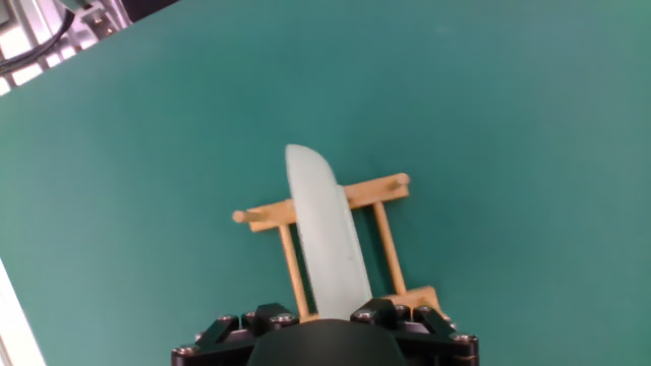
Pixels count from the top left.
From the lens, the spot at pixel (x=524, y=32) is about 46.7cm away.
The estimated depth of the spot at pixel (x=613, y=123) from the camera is 45.5cm.
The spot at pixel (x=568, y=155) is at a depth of 45.5cm.
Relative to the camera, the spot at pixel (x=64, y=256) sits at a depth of 47.0cm.
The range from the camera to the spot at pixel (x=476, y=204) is 45.5cm.
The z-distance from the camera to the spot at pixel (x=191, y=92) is 47.8cm.
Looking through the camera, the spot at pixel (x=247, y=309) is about 45.7cm away.
